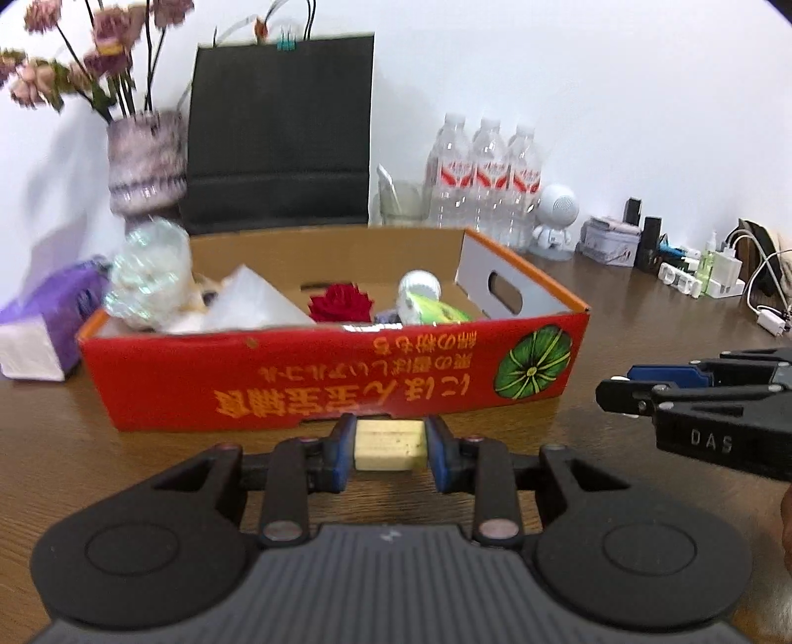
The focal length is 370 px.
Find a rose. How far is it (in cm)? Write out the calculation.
Location: (342, 302)
Opposite edges: (311, 302), (373, 303)
Apparent size = √((373 - 311)² + (303 - 302)²) = 62 px
Real size ≈ 5.5 cm
Distance = focal length · real size / apparent size = 370 · 5.5 / 62 = 32.8 cm
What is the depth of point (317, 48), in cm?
38.0
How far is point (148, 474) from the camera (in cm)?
17.0
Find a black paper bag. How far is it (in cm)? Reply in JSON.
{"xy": [278, 124], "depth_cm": 41.7}
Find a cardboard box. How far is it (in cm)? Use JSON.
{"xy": [271, 379], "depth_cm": 19.3}
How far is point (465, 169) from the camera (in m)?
0.537
